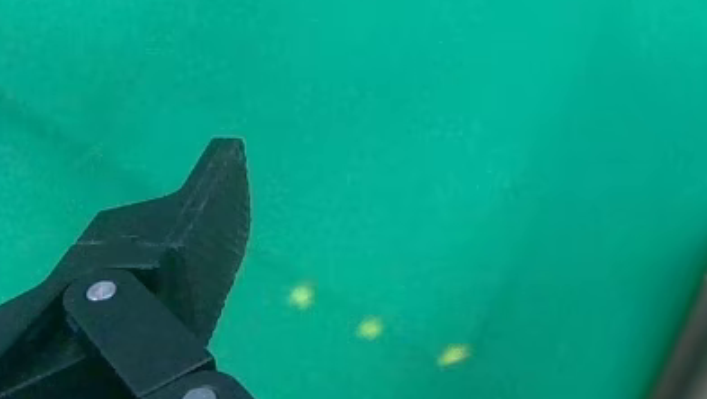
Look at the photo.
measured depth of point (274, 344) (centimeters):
52.1
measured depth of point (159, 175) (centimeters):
57.1
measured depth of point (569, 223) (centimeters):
46.6
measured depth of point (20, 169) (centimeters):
61.3
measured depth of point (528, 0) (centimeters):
48.7
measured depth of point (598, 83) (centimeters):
46.6
